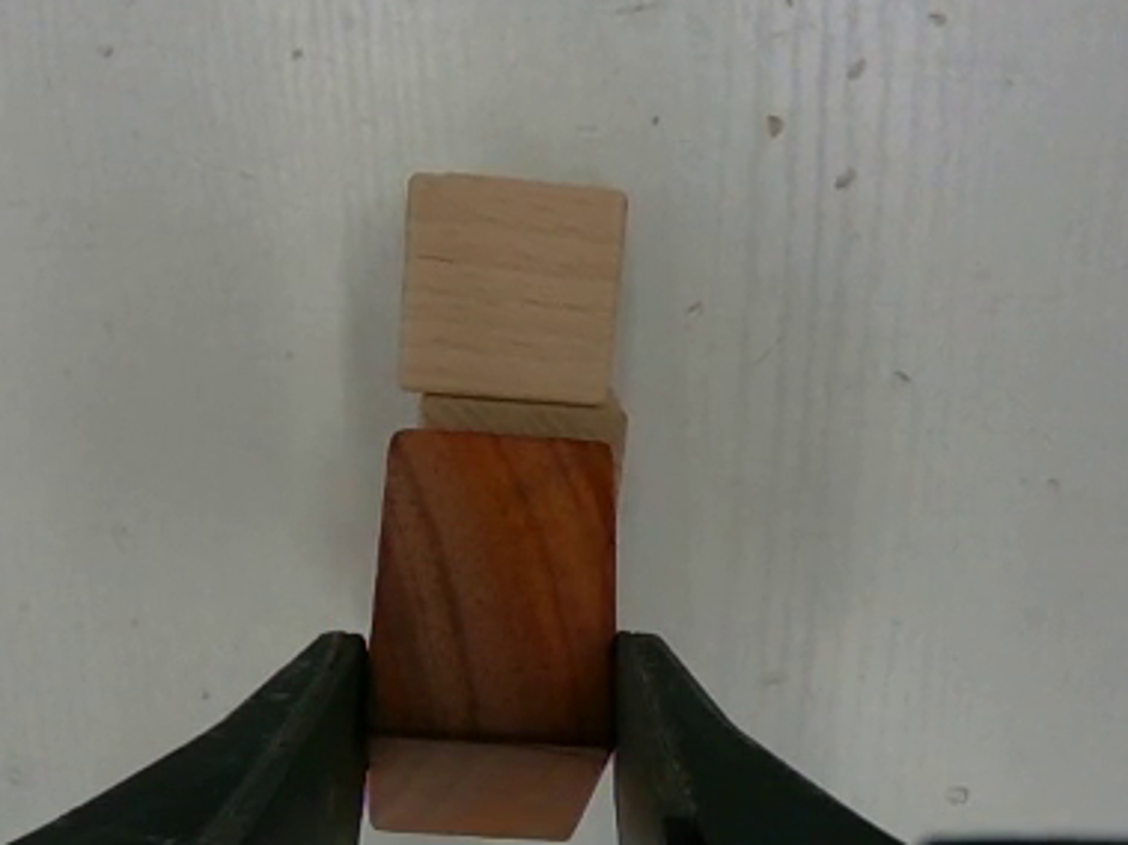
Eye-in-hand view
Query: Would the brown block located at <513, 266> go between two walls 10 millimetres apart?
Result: nope
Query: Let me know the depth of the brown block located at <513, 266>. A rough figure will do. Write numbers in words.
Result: one hundred fifty-eight millimetres
